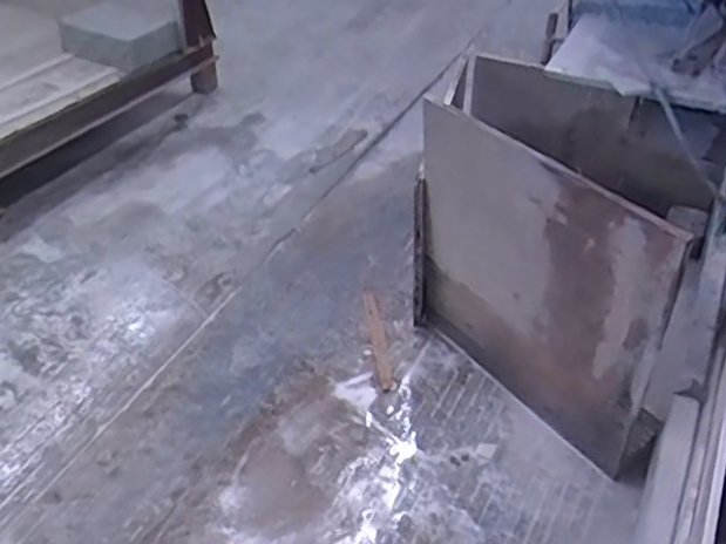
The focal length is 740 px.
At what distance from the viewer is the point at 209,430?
59.14 inches

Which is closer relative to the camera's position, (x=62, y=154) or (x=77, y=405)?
(x=77, y=405)

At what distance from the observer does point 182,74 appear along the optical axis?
7.380 ft

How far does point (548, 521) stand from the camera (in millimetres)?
1352

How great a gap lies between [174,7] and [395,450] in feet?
4.61

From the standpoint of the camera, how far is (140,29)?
2.00m

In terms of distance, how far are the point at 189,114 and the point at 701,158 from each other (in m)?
1.56

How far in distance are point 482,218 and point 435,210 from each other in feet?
0.40

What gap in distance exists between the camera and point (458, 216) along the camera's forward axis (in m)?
1.35

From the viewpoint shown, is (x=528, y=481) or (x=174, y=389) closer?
(x=528, y=481)

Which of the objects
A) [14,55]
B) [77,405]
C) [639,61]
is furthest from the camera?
[14,55]

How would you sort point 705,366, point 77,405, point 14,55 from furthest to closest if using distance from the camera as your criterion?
point 14,55 > point 77,405 > point 705,366

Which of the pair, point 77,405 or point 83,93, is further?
point 83,93

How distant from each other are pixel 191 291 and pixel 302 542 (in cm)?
70.6

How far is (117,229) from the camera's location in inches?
77.90

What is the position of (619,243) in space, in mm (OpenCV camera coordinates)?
(383, -43, 1097)

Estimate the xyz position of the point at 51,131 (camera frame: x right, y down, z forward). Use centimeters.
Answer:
(-82.5, -37.1, 194.7)

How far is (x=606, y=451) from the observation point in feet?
4.53

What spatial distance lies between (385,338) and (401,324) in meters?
0.06

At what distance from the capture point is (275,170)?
2.11 metres

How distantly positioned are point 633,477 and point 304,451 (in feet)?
2.08

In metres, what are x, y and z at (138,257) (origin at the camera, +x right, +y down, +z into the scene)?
(-0.566, -0.037, 1.859)

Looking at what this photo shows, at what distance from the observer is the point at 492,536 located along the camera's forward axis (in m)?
1.33
